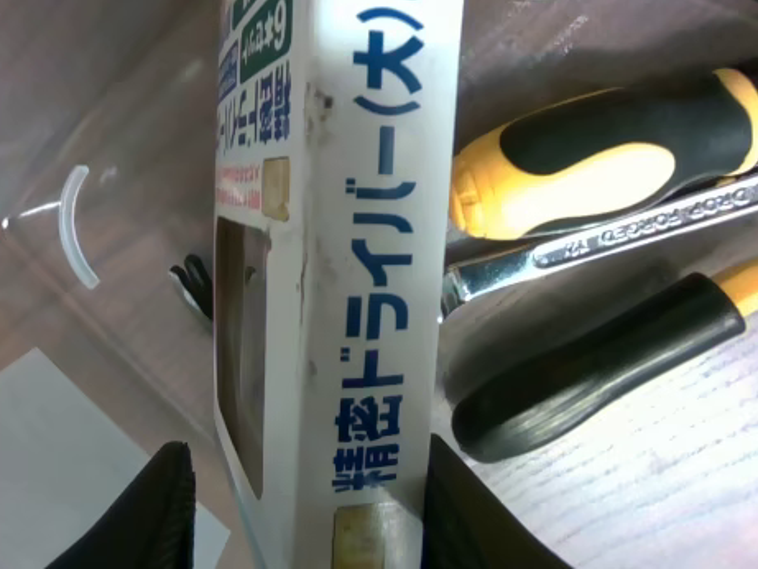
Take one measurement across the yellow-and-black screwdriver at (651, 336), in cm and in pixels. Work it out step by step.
Physical size ≈ 1.8 cm
Edges: (636, 306), (669, 369)
Size in the image = √((669 - 636)² + (369 - 306)²) = 71 px
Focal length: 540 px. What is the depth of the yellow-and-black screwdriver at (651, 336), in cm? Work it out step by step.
Distance from the camera = focal length · physical size / size in the image = 540 · 1.8 / 71 = 13.7 cm
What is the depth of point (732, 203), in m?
0.131
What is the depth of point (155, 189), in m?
0.160
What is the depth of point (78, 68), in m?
0.153
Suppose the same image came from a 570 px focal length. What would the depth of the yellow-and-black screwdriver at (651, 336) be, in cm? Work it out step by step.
Distance from the camera = focal length · physical size / size in the image = 570 · 1.8 / 71 = 14.5 cm
